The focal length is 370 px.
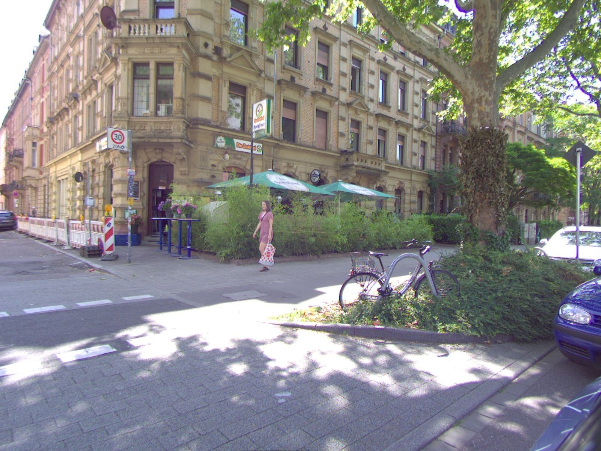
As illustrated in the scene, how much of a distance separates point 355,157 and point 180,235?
40.5 feet

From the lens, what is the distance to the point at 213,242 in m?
11.1

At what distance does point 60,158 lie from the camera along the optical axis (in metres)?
25.0

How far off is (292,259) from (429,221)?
9.39 meters

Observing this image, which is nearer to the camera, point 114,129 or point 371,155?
point 114,129

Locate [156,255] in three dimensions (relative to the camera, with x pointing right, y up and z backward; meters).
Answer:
(-4.77, -0.95, -12.08)

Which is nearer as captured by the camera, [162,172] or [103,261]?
[103,261]

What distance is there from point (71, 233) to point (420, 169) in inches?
922

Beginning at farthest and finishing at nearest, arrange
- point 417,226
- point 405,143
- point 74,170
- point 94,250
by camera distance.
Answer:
1. point 405,143
2. point 74,170
3. point 417,226
4. point 94,250

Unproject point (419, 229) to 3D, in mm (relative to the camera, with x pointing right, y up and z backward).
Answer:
(5600, -167, -18046)

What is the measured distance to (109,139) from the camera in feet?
32.6

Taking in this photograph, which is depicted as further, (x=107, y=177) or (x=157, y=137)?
(x=107, y=177)

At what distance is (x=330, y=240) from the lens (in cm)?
1312

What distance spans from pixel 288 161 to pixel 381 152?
30.8 feet

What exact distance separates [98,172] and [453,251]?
17565 millimetres

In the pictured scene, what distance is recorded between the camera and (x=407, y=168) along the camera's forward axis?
27.6 meters

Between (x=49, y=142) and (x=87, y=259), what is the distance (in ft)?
79.9

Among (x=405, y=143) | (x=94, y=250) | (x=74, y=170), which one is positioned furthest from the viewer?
(x=405, y=143)

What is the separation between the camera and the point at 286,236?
38.8 feet

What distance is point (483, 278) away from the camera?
19.3 feet

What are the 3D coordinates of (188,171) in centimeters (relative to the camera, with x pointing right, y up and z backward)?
(-481, 224, -1574)

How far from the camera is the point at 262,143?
59.7 feet

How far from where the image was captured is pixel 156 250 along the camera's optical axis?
13.5m
